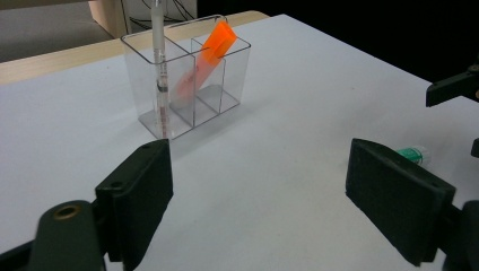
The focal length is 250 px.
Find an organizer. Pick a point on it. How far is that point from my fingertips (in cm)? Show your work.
Where the fingertips would meet: pixel (260, 151), depth ~ 11.4 cm
Organizer: pixel (194, 108), depth ~ 27.5 cm
Forward = object depth - fingertip depth = 27.5 - 11.4 = 16.1 cm
Right of the fingertips ~ -5.9 cm
Down from the fingertips ~ -3.7 cm
Total distance = sqrt(forward**2 + right**2 + down**2) = sqrt(16.1**2 + (-5.9)**2 + (-3.7)**2) = 17.5 cm
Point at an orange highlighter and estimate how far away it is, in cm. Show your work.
Position in the image: (220, 41)
Edge pixels: (180, 97), (230, 27)
Size in pixels = sqrt((230 - 180)**2 + (97 - 27)**2) = 86 px
Actual size ~ 8.6 cm
Distance from the camera = focal length * actual size / size in pixels = 250 * 8.6 / 86 = 25.0 cm
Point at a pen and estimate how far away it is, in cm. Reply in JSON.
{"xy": [155, 32], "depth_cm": 24.1}
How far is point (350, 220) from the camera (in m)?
0.242
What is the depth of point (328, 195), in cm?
25.9
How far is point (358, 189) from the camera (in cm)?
9.1
